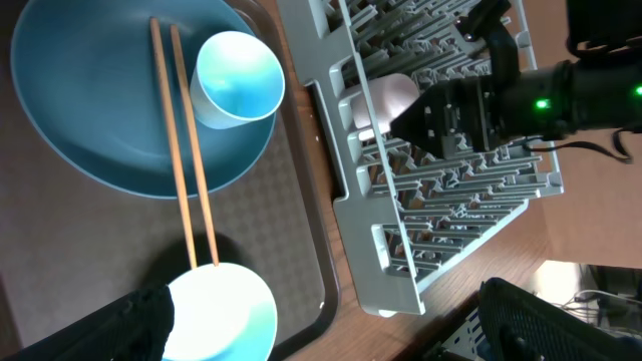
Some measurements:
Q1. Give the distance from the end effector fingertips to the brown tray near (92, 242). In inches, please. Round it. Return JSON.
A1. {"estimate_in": 10}

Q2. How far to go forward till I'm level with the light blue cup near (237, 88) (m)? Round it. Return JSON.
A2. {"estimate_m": 0.27}

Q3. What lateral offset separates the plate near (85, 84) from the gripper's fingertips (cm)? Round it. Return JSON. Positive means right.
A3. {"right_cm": -20}

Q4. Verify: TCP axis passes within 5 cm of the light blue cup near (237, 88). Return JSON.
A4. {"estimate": false}

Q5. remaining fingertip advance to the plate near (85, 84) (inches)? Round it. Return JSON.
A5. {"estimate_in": 8}

